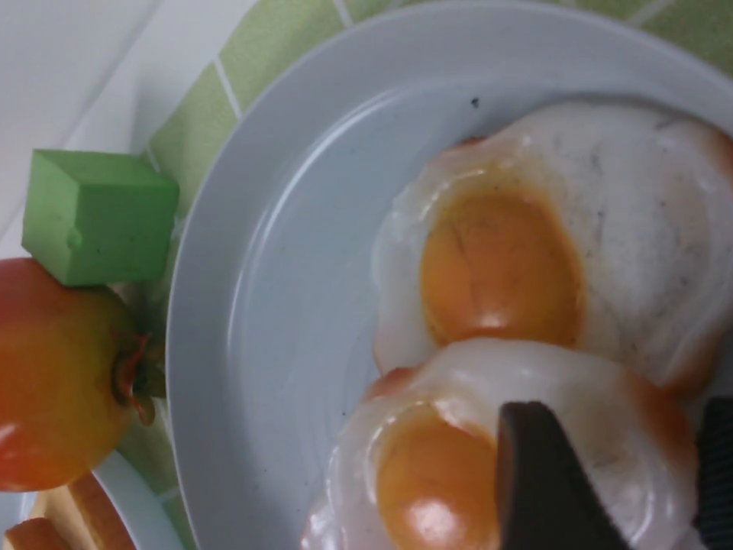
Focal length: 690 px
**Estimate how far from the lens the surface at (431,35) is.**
5.5 inches

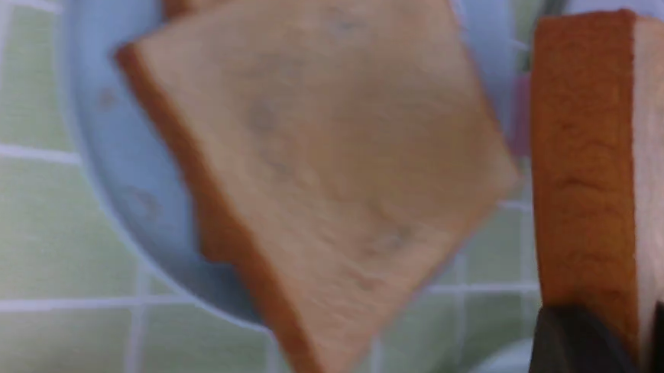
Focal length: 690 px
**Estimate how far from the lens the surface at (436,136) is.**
8.8 inches

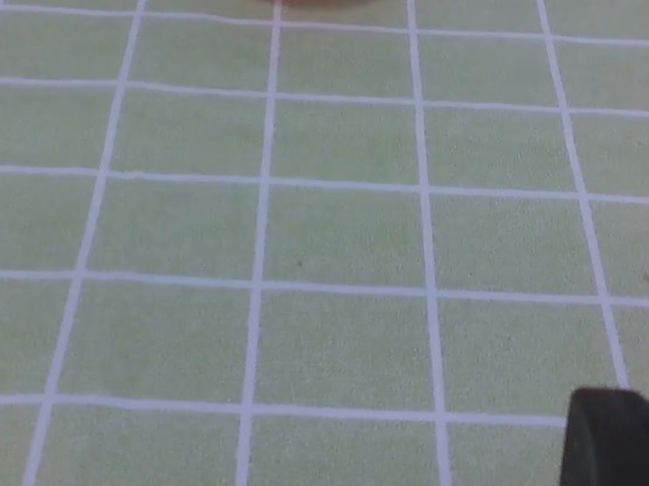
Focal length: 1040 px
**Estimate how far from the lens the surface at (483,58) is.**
13.6 inches

